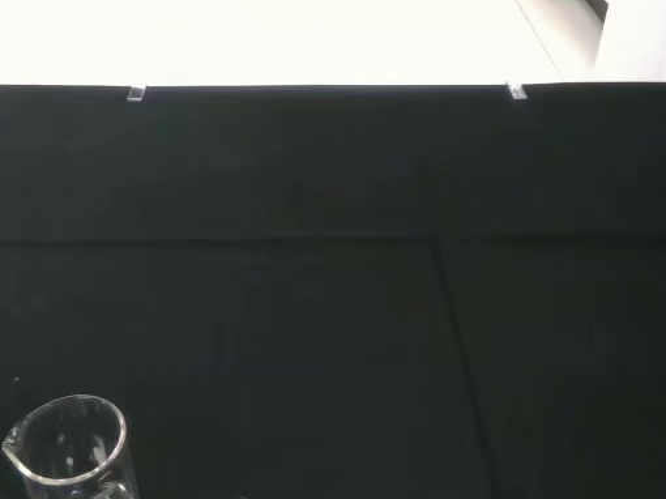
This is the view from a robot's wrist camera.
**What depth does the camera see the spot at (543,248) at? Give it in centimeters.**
79.2 centimetres.

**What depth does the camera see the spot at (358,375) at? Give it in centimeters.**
65.7 centimetres.

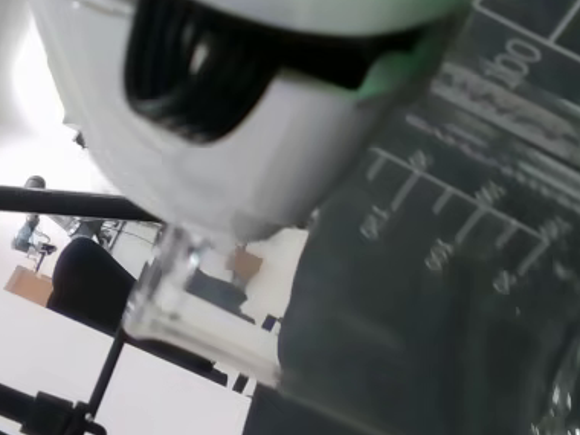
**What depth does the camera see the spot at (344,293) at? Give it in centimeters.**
19.8 centimetres.

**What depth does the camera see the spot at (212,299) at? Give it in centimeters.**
16.5 centimetres.

